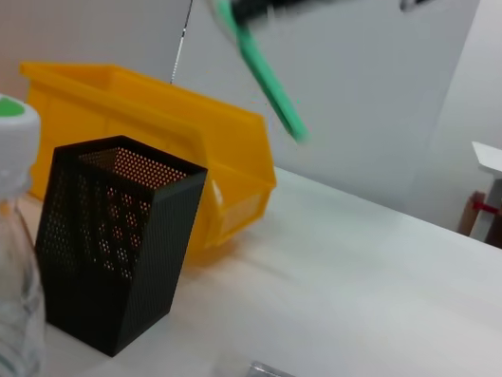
the pen holder at [120, 200] grasp width	97mm
the pen holder at [120, 200] depth from viewpoint	330mm
